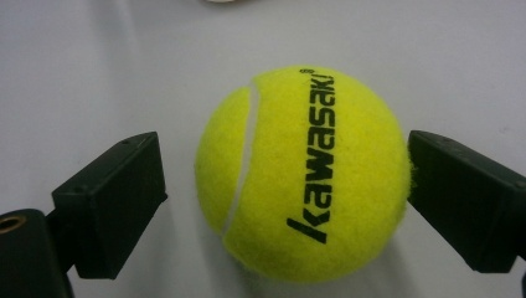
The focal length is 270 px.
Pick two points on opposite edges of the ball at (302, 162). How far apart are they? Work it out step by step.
True size ≈ 5.9 cm
Opposite edges: (302, 66), (302, 282)
Size in pixels = 282 − 66 = 216 px
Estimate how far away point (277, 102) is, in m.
0.068
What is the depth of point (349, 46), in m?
0.155
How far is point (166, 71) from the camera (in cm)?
15.1
